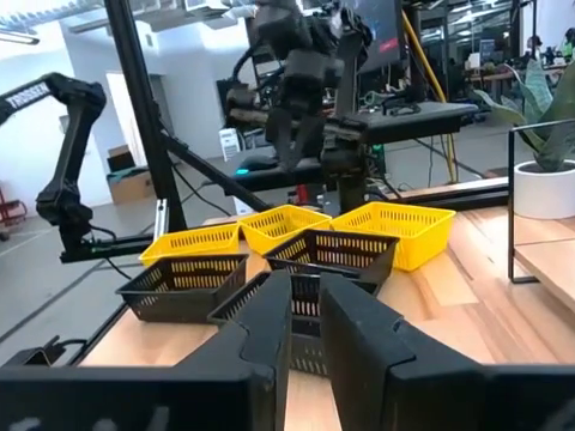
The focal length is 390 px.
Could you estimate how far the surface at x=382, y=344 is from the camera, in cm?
7
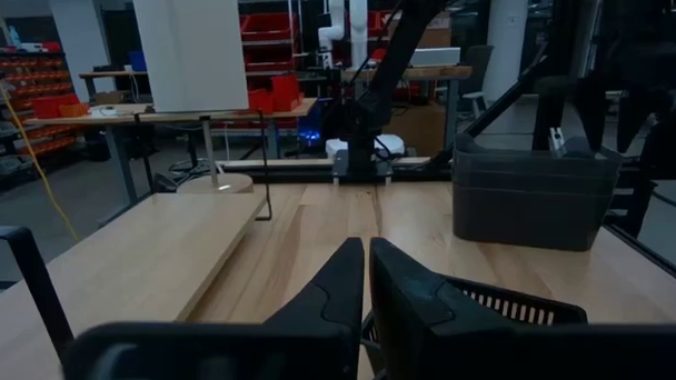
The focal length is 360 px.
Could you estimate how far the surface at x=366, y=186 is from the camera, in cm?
72
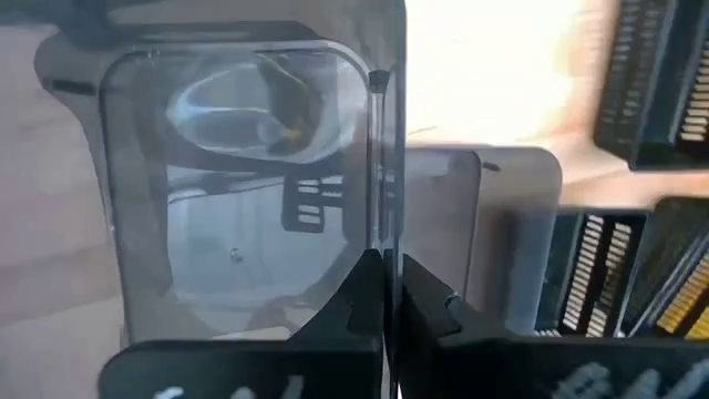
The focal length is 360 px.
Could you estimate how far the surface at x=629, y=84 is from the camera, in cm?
28
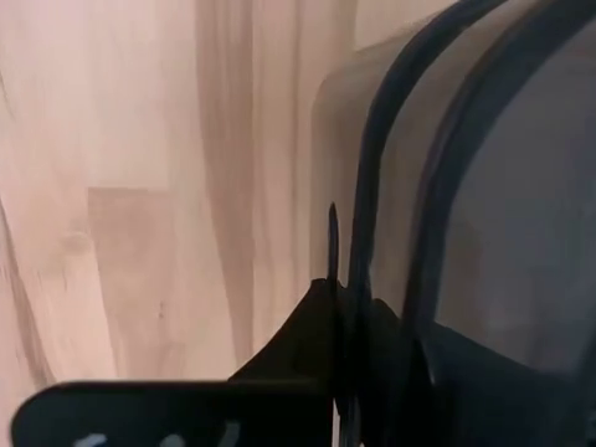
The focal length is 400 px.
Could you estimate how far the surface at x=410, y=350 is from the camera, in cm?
7
